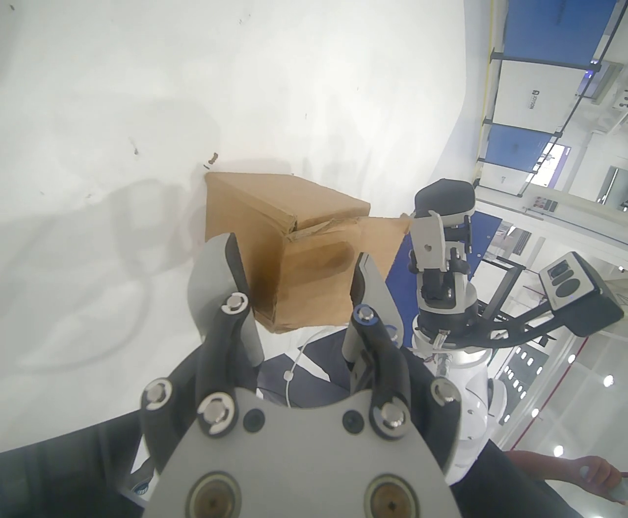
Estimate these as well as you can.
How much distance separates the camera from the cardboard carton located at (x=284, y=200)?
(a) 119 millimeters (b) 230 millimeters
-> a
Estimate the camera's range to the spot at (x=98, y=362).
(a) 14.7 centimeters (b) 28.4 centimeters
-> a
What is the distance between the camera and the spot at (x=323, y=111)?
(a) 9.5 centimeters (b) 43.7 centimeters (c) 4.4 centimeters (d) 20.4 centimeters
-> d
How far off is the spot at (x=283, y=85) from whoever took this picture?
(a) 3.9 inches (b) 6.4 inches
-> b
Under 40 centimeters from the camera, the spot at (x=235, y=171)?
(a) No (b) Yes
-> b
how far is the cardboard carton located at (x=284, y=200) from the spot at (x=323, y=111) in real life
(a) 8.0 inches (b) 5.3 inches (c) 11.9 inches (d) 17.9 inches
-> b
